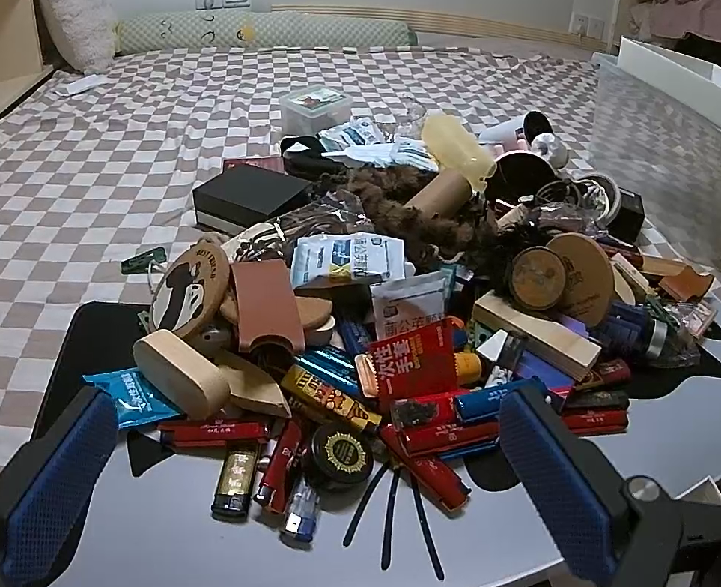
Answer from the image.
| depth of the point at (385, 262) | 0.381 m. |
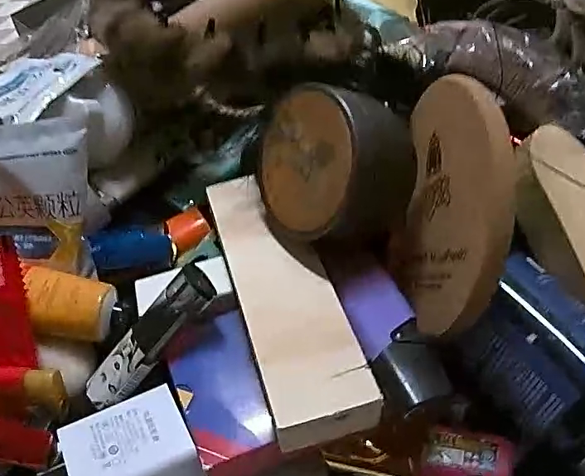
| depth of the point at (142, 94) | 0.244 m. |
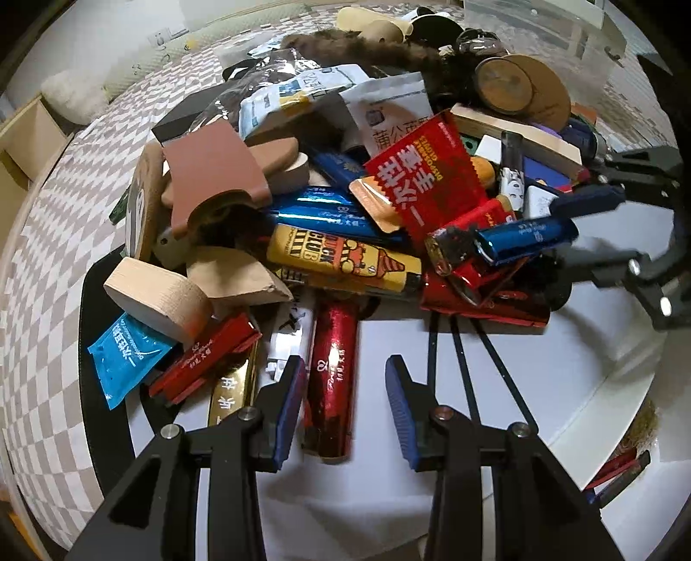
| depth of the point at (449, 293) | 0.109 m. |
